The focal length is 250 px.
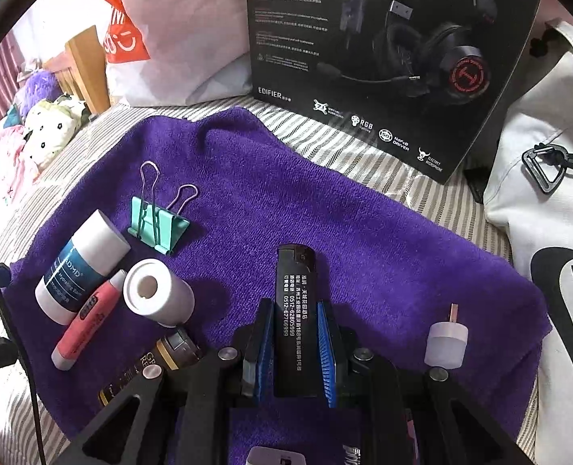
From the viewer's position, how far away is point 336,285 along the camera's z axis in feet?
0.431

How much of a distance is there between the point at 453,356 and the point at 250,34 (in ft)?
0.922

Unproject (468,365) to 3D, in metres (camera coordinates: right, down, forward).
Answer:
(0.106, 0.077, 0.100)

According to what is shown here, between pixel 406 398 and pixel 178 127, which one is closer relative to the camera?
pixel 406 398

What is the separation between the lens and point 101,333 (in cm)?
11.5

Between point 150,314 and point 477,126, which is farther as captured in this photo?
point 477,126

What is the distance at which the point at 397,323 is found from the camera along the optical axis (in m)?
0.119

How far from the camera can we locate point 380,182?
179 mm

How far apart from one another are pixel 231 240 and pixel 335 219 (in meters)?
0.062

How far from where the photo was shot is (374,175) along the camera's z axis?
18.3cm

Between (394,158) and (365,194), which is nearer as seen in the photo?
(365,194)

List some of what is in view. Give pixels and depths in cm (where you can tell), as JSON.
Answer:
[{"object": "black lighter", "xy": [295, 292], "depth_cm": 11.9}, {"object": "white Nike bag", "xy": [565, 252]}, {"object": "small white cap", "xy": [446, 344], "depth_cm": 9.5}]

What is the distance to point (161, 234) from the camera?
137 millimetres

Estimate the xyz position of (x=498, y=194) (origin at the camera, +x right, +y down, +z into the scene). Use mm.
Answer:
(161, -32, 137)

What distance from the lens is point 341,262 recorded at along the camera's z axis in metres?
0.137

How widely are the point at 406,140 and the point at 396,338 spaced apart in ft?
0.491

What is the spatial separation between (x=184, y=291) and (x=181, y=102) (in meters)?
0.214

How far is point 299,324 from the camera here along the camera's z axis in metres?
0.110
